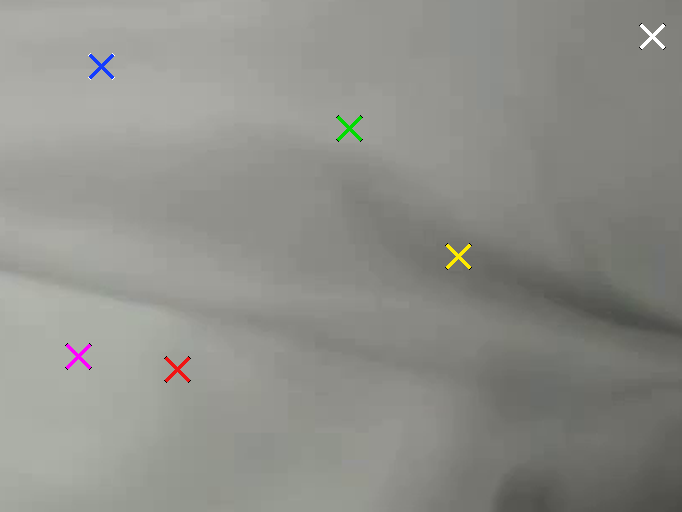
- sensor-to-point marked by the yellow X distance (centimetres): 17
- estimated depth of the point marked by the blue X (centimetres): 18
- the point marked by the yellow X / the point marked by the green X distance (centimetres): 2
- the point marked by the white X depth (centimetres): 16
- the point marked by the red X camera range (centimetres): 19
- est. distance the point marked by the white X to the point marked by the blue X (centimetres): 7
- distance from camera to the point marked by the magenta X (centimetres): 19
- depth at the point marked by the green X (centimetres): 18
